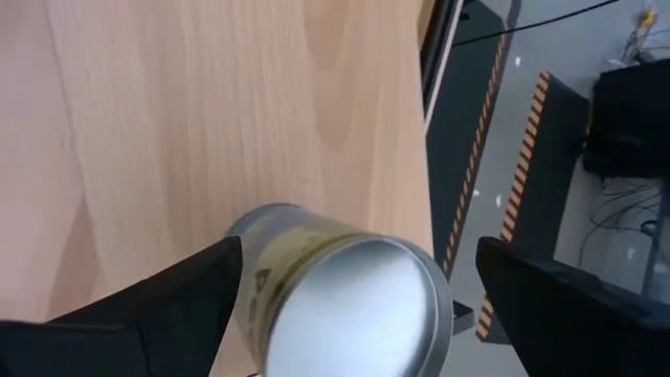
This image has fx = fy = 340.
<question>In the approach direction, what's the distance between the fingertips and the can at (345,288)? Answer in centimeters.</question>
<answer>0.6 centimeters</answer>
